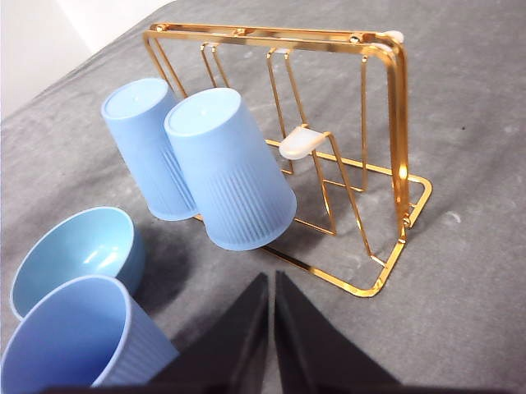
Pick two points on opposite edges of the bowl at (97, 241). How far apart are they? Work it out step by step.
Actual size ~ 11.8 cm
Opposite edges: (16, 273), (142, 243)
Size in the image = sqrt((142 - 16)**2 + (273 - 243)**2) = 130 px
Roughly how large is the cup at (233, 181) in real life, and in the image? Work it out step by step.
Actual size ~ 12.6 cm
Opposite edges: (191, 96), (265, 244)
Size in the image = sqrt((265 - 191)**2 + (244 - 96)**2) = 165 px
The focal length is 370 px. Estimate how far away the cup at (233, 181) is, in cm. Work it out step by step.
Depth = focal length * actual size / size in the image = 370 * 12.6 / 165 = 28.3 cm
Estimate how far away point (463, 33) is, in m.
0.472
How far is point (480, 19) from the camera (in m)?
0.481
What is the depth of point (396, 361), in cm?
25.0
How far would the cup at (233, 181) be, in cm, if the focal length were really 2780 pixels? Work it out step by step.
Depth = focal length * actual size / size in the image = 2780 * 12.6 / 165 = 212.3 cm
